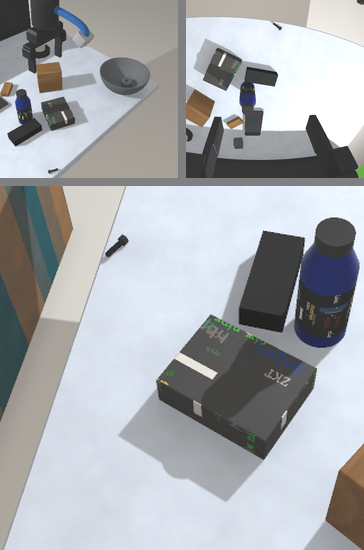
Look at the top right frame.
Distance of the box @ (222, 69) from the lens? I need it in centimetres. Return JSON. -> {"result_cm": 34.3}
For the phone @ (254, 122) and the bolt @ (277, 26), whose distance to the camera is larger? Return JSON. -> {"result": "phone"}
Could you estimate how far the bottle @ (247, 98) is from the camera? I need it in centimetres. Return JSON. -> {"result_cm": 33.7}
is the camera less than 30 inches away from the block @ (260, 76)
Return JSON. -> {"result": true}
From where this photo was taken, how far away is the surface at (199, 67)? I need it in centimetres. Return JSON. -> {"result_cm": 35.6}
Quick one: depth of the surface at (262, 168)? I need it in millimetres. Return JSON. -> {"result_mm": 627}
